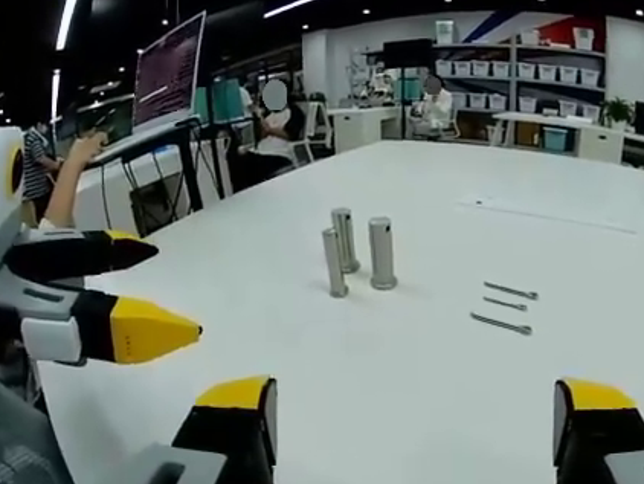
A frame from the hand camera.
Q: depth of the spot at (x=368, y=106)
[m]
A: Roughly 4.256m.
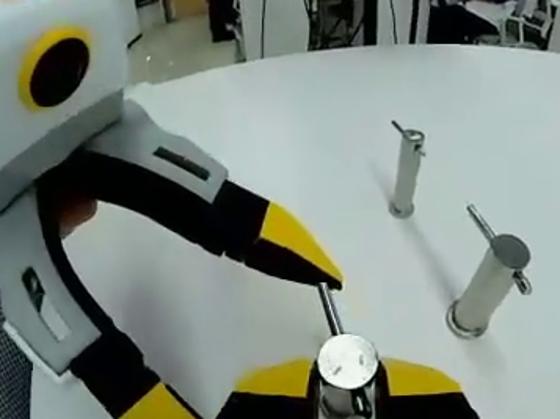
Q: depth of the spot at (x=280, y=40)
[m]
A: Roughly 1.724m.
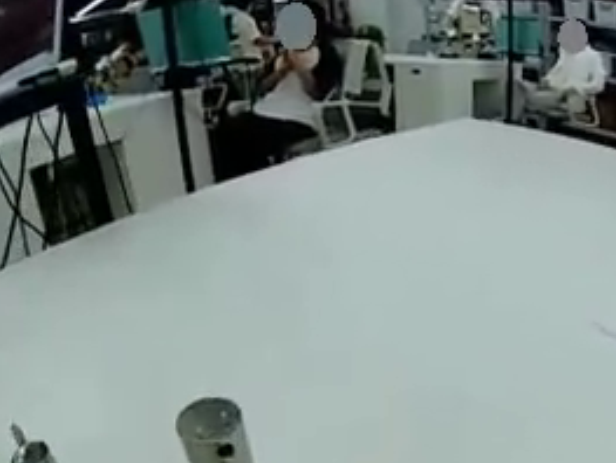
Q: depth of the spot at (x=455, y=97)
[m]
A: Roughly 3.211m.
